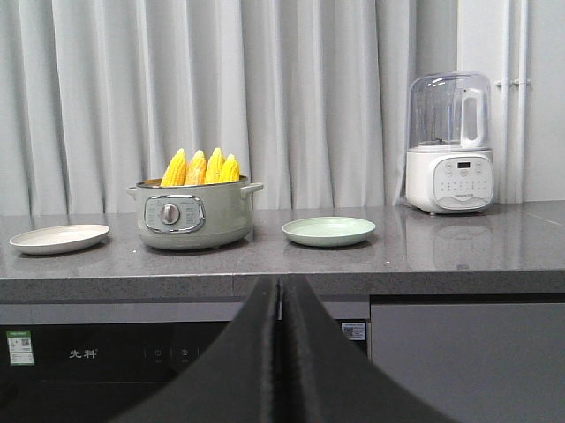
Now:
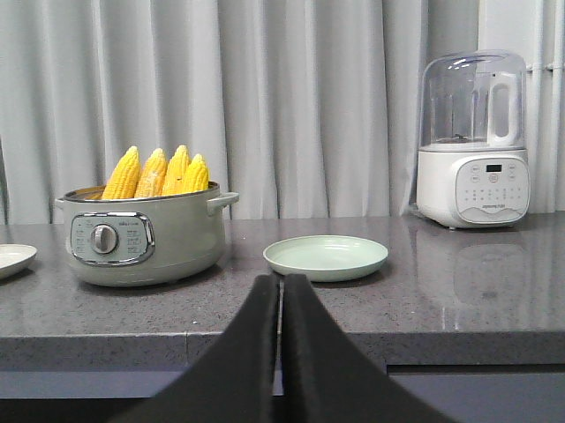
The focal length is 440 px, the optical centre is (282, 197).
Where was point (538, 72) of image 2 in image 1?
[506, 87]
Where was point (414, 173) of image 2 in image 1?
[404, 170]
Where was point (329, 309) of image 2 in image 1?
[330, 261]
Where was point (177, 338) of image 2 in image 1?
[226, 277]
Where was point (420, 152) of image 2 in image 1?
[407, 152]
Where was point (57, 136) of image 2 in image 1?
[111, 141]
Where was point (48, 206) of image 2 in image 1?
[102, 199]
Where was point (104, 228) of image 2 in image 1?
[170, 206]
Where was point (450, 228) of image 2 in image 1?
[431, 214]
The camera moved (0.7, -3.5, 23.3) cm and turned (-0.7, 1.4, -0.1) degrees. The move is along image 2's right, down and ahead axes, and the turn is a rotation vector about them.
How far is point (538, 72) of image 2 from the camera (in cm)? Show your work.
Match in image 1: (506, 87)
Lens distortion: small
With the camera's turn undone = (506, 87) rotated by (0.7, -1.4, 0.1) degrees = (493, 83)
Parallax in x = 493 - 538 = -45 px
Pixels from centre = 493 - 282 = 211 px
Depth = (focal length × move right - pixels from centre × move ahead) / parallax = (440 × 0.7 - 211 × 23.3) / (-45) = (308 - 4916.3) / (-45) = -4608.3 / (-45) = 102.4 cm
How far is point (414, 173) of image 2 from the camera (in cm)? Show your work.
Match in image 1: (404, 170)
Lens distortion: small
With the camera's turn undone = (404, 170) rotated by (0.7, -1.4, 0.1) degrees = (393, 165)
Parallax in x = 393 - 414 = -21 px
Pixels from centre = 393 - 282 = 111 px
Depth = (focal length × move right - pixels from centre × move ahead) / parallax = (440 × 0.7 - 111 × 23.3) / (-21) = (308 - 2586.3) / (-21) = -2278.3 / (-21) = 108.5 cm
